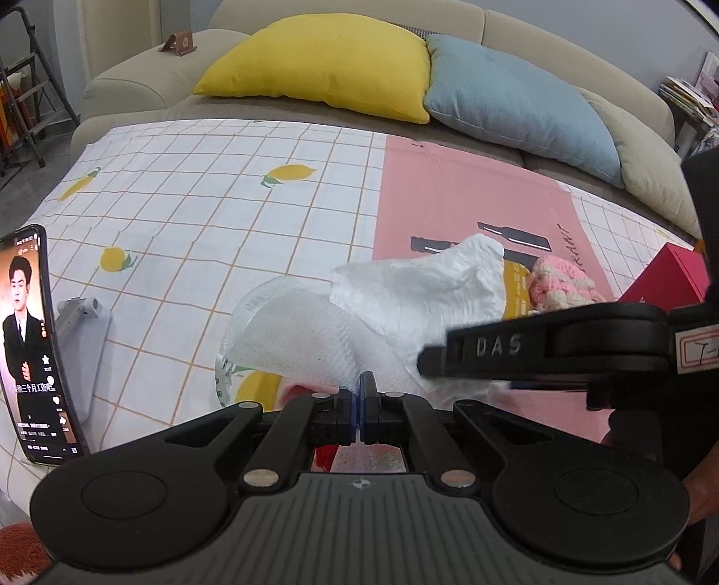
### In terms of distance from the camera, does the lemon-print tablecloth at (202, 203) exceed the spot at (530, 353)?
yes

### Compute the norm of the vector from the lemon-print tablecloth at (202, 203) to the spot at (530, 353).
about 34.8 centimetres

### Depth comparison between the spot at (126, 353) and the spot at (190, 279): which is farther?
the spot at (190, 279)

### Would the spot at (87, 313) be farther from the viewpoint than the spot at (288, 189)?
no

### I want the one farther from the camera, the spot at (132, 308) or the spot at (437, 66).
the spot at (437, 66)

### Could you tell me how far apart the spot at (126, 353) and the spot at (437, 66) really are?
about 63.8 centimetres

